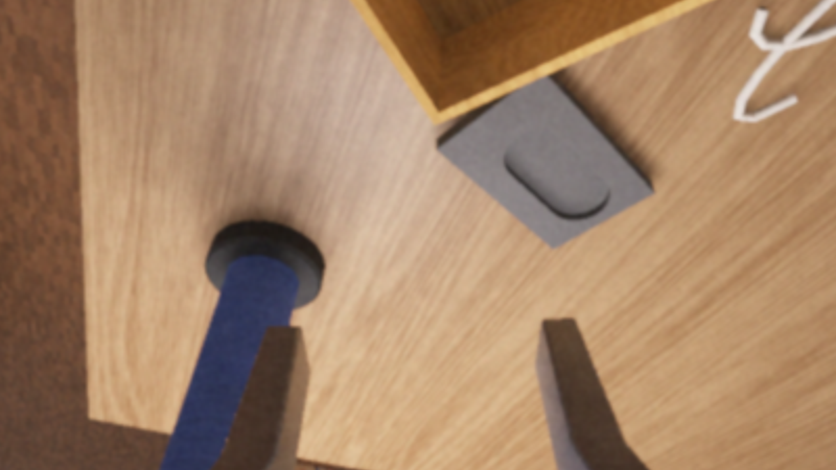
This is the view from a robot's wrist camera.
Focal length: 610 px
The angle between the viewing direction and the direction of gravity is 46°.
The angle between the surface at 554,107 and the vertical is 90°.
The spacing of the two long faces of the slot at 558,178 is 0.041 meters.
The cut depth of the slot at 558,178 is 0.007 meters.
